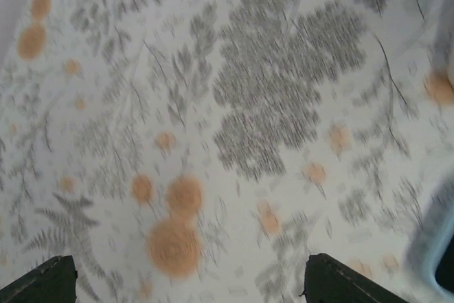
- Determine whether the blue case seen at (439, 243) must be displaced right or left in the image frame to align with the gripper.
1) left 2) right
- 1) left
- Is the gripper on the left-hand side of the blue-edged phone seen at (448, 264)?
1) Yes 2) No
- 1) Yes
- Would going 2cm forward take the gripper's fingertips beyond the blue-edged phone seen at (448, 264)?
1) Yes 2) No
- 2) No
